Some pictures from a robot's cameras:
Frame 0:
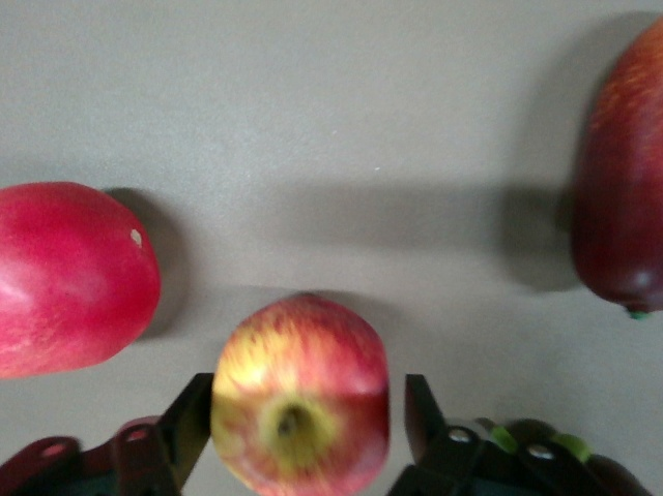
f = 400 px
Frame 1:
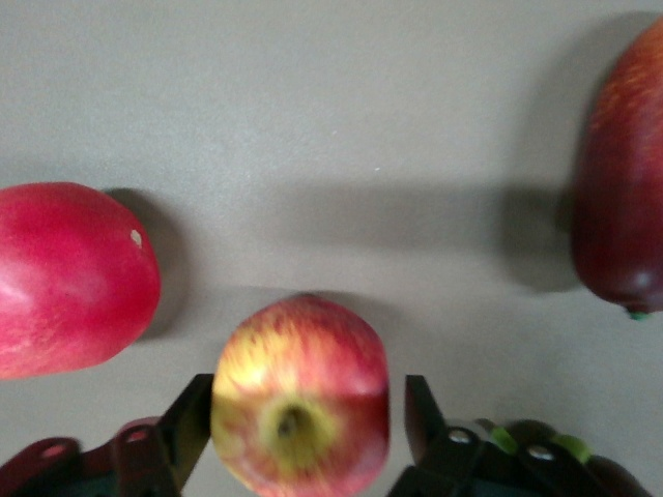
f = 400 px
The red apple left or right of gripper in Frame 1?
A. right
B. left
B. left
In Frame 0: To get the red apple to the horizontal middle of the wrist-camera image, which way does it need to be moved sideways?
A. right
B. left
A. right
